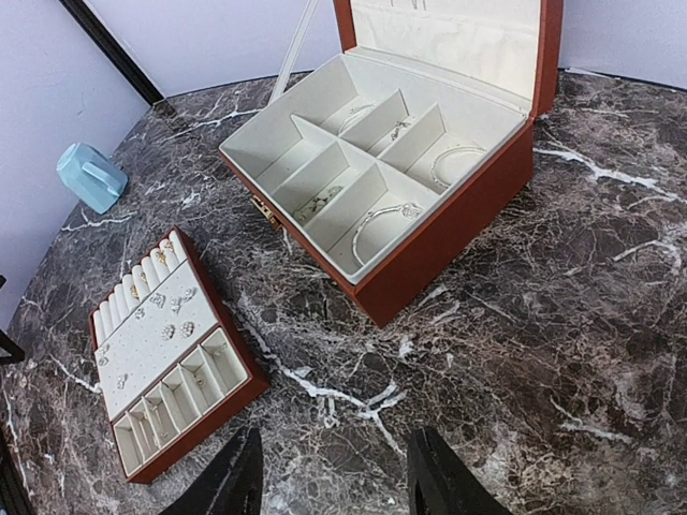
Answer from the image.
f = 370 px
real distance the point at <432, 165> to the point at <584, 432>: 0.232 metres
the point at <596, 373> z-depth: 0.175 metres
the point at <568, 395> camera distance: 0.177 metres
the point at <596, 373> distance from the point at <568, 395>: 0.022 metres
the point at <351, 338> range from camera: 0.254 metres
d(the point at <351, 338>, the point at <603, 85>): 0.350 metres
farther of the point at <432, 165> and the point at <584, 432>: The point at <432, 165>
